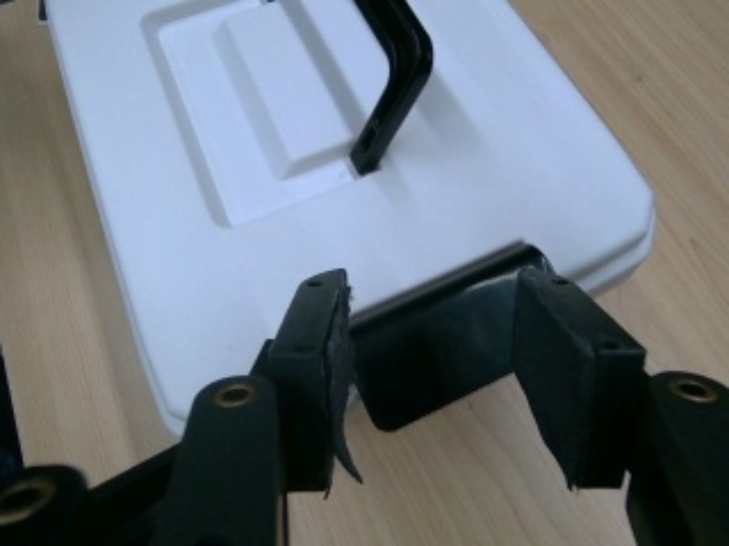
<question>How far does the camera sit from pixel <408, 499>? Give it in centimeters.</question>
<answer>Roughly 26.0 centimeters.</answer>
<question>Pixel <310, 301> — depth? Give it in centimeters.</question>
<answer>Roughly 9.0 centimeters.</answer>
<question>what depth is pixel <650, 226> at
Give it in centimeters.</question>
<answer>Roughly 16.9 centimeters.</answer>
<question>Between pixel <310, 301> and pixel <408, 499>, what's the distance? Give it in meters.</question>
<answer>Roughly 0.207 meters.</answer>
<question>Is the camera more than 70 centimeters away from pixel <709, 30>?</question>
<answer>No.</answer>
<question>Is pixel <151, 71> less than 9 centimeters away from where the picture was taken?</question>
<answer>No.</answer>
